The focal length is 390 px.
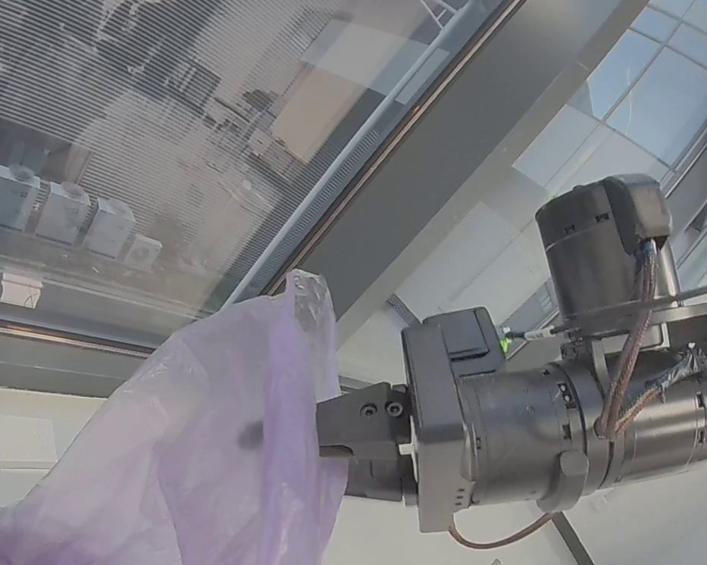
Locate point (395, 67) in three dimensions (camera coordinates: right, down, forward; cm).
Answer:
(7.9, -33.7, 62.1)

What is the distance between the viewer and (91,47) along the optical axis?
35.8cm

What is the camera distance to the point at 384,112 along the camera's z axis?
2.096 feet

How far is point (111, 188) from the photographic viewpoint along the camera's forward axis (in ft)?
1.505

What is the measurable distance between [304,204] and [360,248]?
120 mm

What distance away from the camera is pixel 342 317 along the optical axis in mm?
626

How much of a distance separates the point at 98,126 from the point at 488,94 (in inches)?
20.50

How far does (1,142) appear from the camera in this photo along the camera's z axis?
335mm

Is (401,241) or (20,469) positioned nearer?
(20,469)

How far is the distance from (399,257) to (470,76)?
295mm

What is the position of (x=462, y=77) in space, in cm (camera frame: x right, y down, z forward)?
(17.4, -30.8, 59.6)

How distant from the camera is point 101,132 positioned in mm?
415

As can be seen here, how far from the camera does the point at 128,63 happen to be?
0.396m

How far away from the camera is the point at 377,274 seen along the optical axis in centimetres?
61.0

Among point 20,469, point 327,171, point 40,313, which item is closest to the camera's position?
point 20,469

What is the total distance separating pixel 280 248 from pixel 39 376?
447 mm

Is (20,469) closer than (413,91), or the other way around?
(20,469)

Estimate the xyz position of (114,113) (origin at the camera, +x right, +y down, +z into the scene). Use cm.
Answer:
(-26.9, -22.3, 41.4)

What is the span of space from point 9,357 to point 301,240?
0.507 metres

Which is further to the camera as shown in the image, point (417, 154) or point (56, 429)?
point (417, 154)

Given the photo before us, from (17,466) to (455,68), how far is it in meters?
0.843

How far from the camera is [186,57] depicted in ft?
1.432

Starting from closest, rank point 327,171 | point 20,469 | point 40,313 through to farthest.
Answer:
point 20,469 < point 40,313 < point 327,171
